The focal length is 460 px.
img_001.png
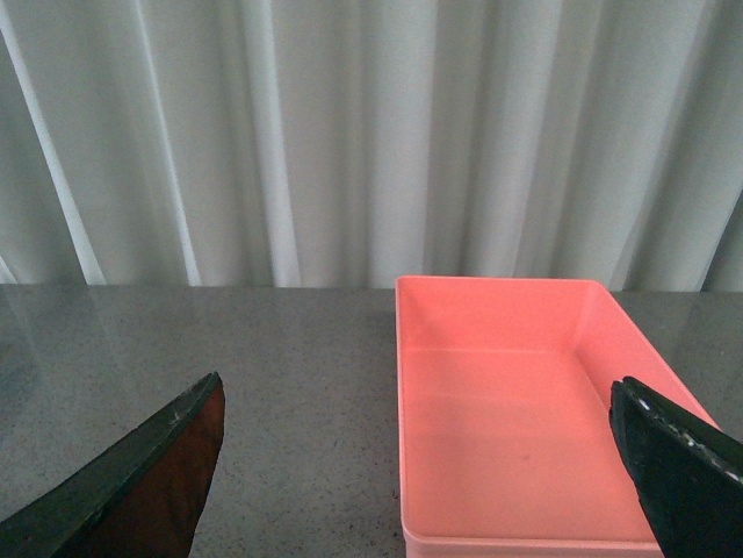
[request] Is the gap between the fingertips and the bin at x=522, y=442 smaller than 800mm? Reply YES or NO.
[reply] YES
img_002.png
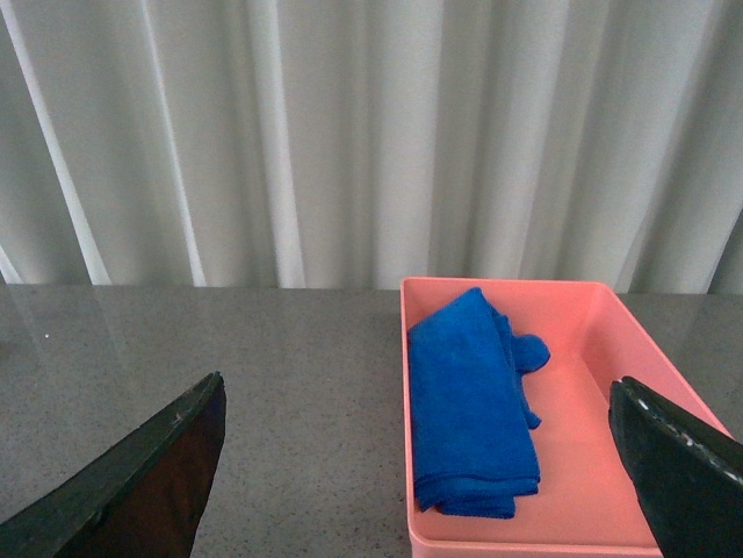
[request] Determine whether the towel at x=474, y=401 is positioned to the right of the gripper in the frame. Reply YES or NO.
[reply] YES
